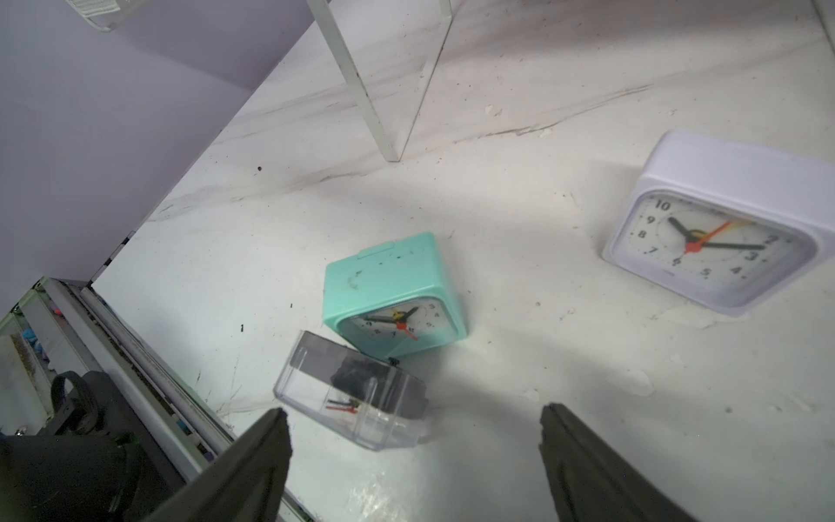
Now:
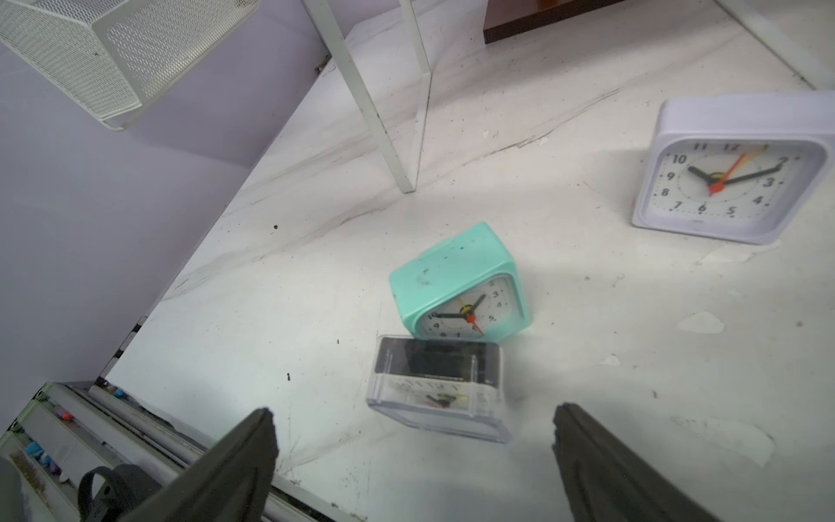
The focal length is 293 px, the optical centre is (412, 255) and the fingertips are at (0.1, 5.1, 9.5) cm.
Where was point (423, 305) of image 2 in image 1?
[346, 310]
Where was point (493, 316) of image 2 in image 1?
[431, 323]
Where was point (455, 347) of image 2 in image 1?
[360, 364]
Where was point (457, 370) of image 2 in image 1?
[357, 387]
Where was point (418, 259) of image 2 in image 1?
[357, 256]
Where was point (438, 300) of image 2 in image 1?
[361, 308]
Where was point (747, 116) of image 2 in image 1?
[748, 178]
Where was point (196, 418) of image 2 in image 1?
[160, 345]
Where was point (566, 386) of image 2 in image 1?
[482, 407]
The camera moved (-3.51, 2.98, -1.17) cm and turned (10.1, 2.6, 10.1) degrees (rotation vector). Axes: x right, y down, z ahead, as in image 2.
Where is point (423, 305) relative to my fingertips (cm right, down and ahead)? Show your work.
Same point in image 1: (346, 310)
Lens distortion: small
Corrected for the turn = (346, 310) rotated by (-10.1, -2.6, -10.1) degrees = (344, 380)
Parallax in x = 344 - 423 = -79 px
Pixels from centre = 344 - 412 = -68 px
Depth = (focal length · move right - pixels from centre · move ahead) / parallax = (293 · (-3.51) - (-68) · (-1.17)) / (-79) = (-1028.43 - 79.56) / (-79) = -1107.99 / (-79) = 14.0 cm
Right of the camera ≈ 0.5 cm
Down from the camera ≈ 2.2 cm
Offset = (right, down, depth) - fingertips = (0.5, 2.2, 14.0) - (0.1, 5.1, 9.5) = (0.4, -2.9, 4.5) cm
Would closing now pinch that exact spot? no
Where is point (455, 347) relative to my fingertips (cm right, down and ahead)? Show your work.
Same point in image 1: (360, 364)
Lens distortion: small
Corrected for the turn = (360, 364) rotated by (-10.1, -2.6, -10.1) degrees = (368, 438)
Parallax in y = 438 - 347 = 91 px
Pixels from centre = 438 - 255 = 183 px
Depth = (focal length · move down - pixels from centre · move ahead) / parallax = (293 · 2.98 - 183 · (-1.17)) / 91 = (873.14 - (-214.11)) / 91 = 1087.25 / 91 = 11.9 cm
Right of the camera ≈ 1.8 cm
Down from the camera ≈ 3.5 cm
Offset = (right, down, depth) - fingertips = (1.8, 3.5, 11.9) - (0.1, 5.1, 9.5) = (1.7, -1.6, 2.4) cm
Would closing now pinch that exact spot? no
